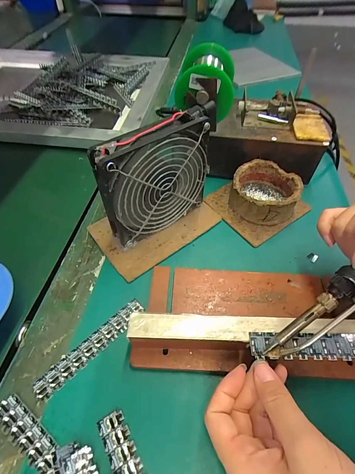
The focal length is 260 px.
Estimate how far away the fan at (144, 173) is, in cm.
27.3
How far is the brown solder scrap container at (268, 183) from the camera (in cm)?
33.1
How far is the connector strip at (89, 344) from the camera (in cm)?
23.4
